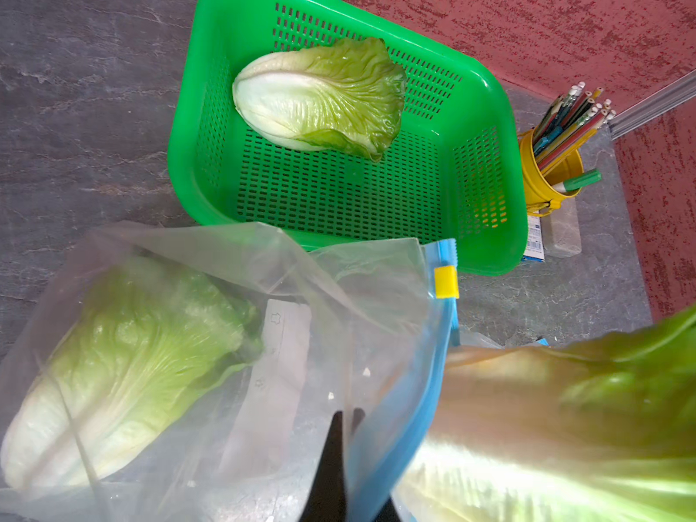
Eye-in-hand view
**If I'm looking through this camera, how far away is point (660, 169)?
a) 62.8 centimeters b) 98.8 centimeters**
a) 62.8 centimeters

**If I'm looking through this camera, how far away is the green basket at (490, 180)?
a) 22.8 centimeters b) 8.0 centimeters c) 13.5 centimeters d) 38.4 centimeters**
d) 38.4 centimeters

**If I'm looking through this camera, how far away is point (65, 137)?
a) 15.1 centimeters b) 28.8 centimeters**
b) 28.8 centimeters

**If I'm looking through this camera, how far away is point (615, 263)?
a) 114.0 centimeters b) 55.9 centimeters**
b) 55.9 centimeters

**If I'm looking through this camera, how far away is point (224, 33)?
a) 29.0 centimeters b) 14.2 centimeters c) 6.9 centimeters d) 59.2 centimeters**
a) 29.0 centimeters

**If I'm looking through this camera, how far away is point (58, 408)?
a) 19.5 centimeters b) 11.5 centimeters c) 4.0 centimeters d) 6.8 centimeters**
a) 19.5 centimeters

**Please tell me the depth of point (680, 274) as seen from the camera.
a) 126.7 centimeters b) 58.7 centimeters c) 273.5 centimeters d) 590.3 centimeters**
b) 58.7 centimeters

